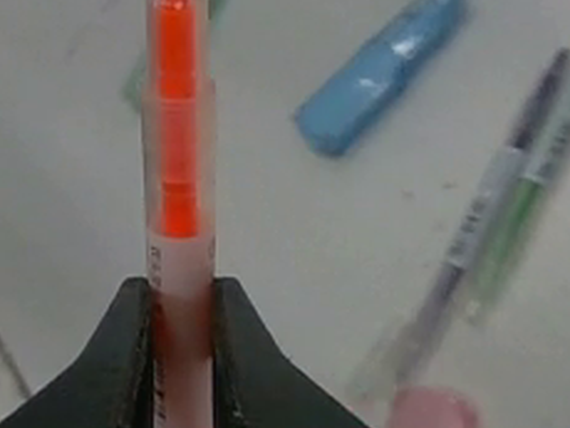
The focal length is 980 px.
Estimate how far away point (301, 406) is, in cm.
9.5
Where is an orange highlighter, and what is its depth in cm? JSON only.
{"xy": [179, 92], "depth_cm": 13.0}
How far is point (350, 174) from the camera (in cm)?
39.1
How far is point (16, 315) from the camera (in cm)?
45.5
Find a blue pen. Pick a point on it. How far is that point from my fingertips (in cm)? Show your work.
Where the fingertips would meet: pixel (186, 281), depth: about 14.9 cm
Blue pen: pixel (360, 92), depth: about 39.1 cm
Forward = object depth - fingertip depth = 39.1 - 14.9 = 24.2 cm
Right of the fingertips: about 6.7 cm
Down from the fingertips: about -4.6 cm
Total distance = sqrt(forward^2 + right^2 + down^2) = sqrt(24.2^2 + 6.7^2 + (-4.6)^2) = 25.5 cm
